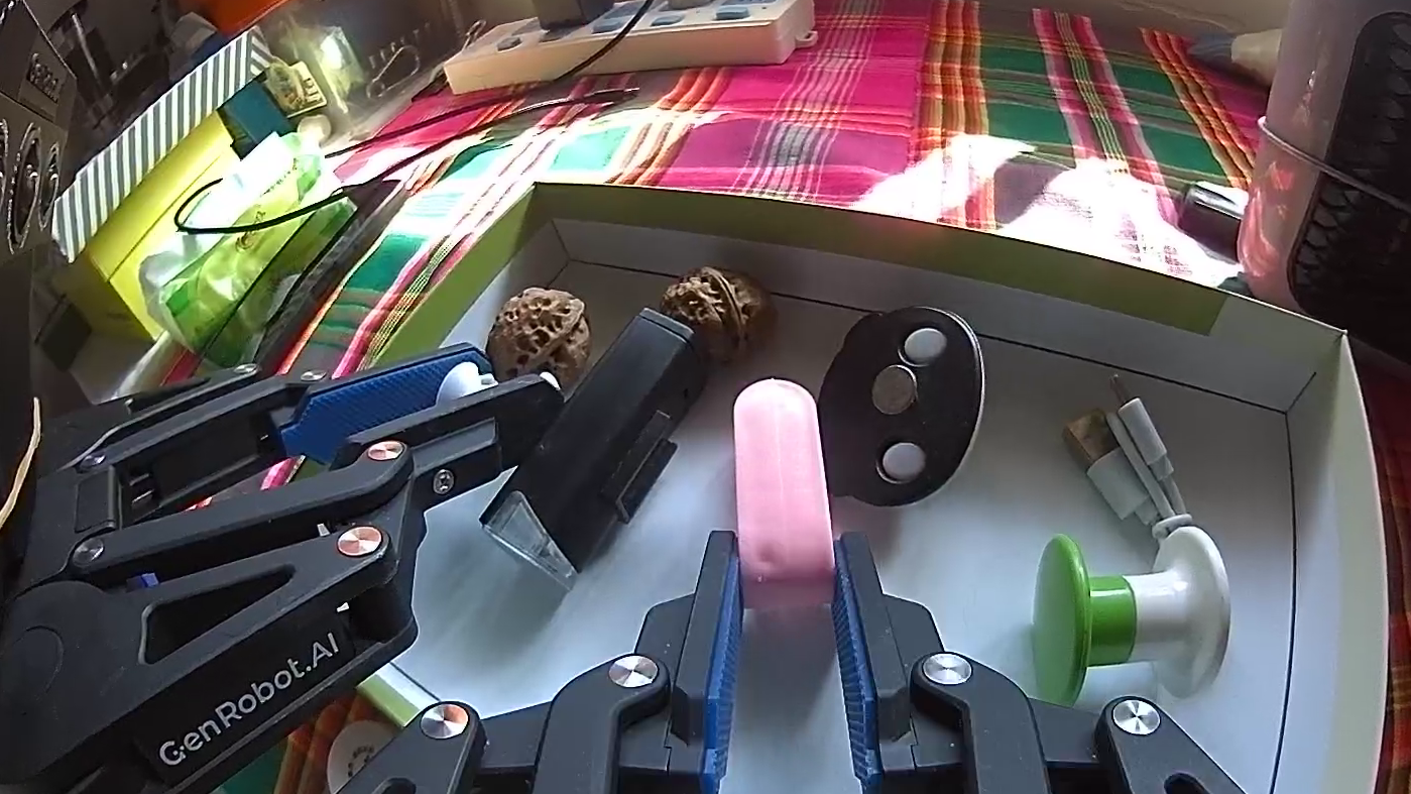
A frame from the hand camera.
**Question:** Is the pink case's width bigger than 4 centimeters? (yes/no)
**Answer:** no

**Question:** width of the black lighter? Roughly is fine. Tell me briefly.
**Answer:** Somewhere near 3 centimeters.

**Question:** Estimate the actual length of the pink case. Roughly is fine. Tell me briefly.
**Answer:** 5 centimeters.

